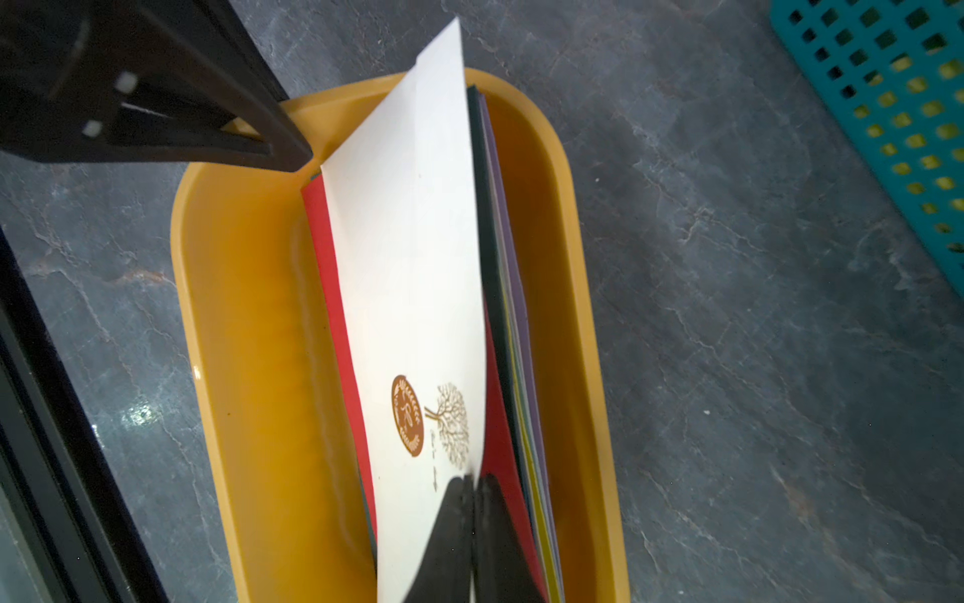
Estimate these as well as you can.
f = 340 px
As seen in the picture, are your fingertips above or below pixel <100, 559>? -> above
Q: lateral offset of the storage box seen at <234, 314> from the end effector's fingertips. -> left 11.8 cm
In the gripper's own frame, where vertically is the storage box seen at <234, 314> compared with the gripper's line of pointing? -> up 0.8 cm
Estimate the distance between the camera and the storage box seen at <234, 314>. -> 16.6 cm
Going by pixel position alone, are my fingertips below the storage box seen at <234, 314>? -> yes
